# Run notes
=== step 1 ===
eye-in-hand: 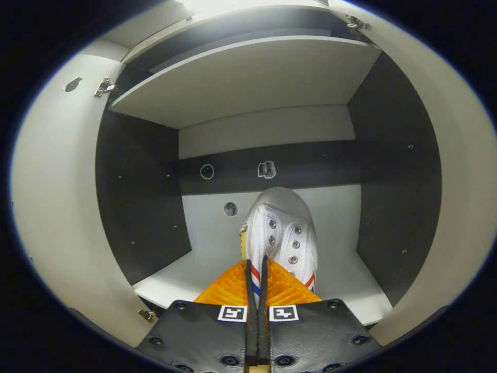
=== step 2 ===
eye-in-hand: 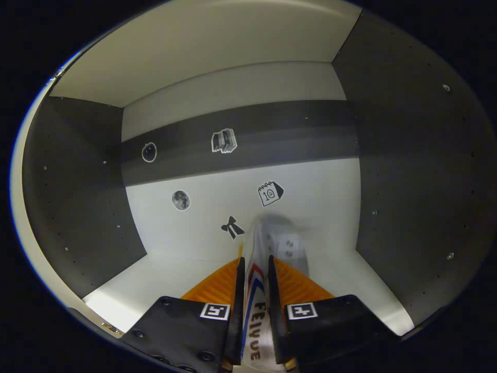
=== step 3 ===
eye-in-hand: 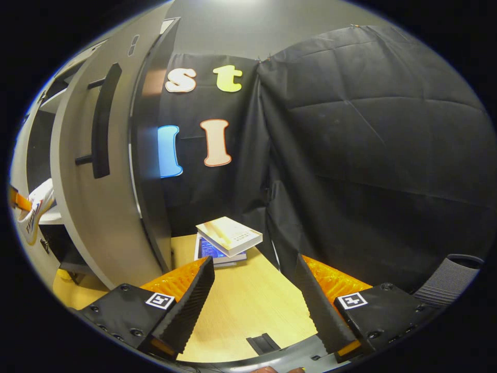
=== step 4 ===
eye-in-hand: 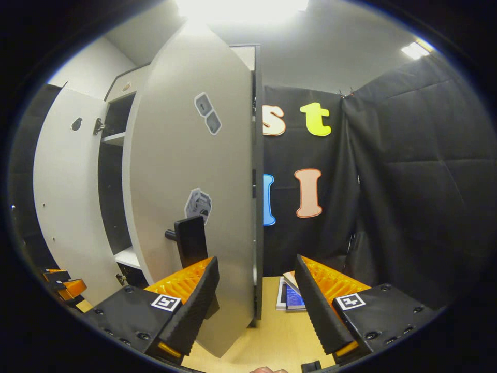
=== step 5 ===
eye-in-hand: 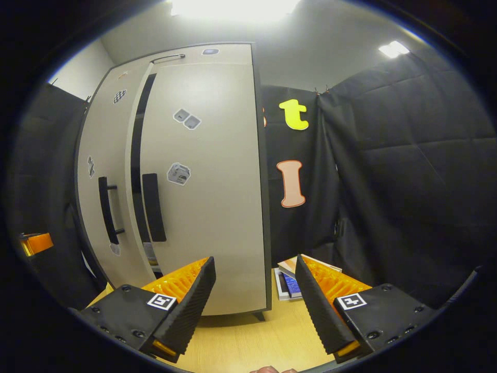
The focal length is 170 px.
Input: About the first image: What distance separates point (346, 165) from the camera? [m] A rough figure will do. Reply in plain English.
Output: Point (346, 165) sits about 0.34 meters away.
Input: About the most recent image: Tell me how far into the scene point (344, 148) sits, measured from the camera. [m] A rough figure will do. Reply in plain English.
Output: Approximately 0.83 meters.
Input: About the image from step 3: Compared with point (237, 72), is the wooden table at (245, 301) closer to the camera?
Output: Yes.
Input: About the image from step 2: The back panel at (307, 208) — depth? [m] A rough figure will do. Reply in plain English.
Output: Close to 0.26 meters.
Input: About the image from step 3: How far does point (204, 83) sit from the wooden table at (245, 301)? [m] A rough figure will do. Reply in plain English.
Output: About 1.19 meters, straight-line.
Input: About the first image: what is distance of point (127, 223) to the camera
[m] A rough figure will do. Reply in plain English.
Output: It's 0.28 meters away.
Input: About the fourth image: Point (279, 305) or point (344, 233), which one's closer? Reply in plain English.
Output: Point (279, 305), I think.
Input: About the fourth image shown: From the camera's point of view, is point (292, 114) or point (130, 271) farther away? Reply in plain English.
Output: Point (292, 114) is further.
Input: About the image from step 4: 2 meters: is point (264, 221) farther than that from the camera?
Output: No.
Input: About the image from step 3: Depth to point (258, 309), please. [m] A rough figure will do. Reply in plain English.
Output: Roughly 0.35 meters.
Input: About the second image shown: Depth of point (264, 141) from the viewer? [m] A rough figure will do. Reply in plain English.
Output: About 0.26 meters.
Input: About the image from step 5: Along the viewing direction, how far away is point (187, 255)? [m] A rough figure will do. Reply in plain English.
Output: Approximately 0.29 meters.
